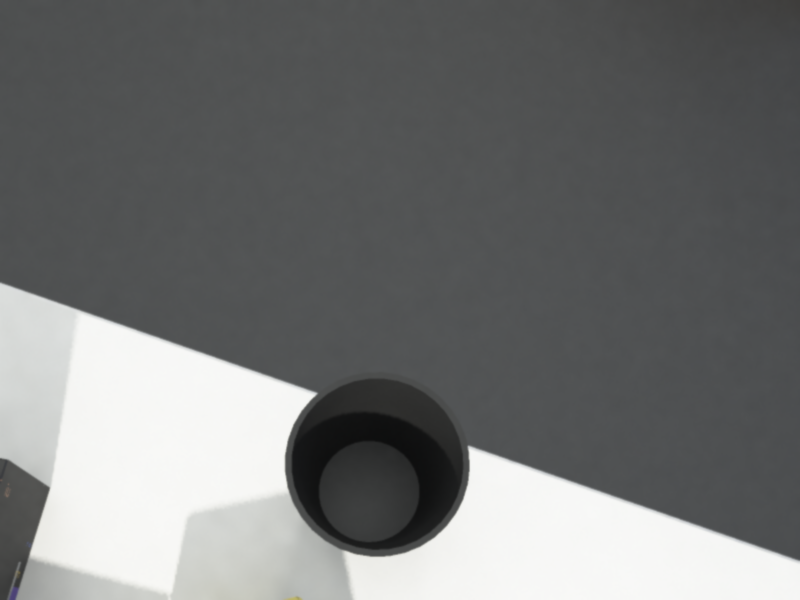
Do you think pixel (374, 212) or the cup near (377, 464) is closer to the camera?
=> The cup near (377, 464).
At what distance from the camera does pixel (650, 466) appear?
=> 1236 millimeters.
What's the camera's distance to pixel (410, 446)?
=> 495 millimeters.
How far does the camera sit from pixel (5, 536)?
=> 440 millimeters.
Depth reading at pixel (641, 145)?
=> 1405 millimeters.
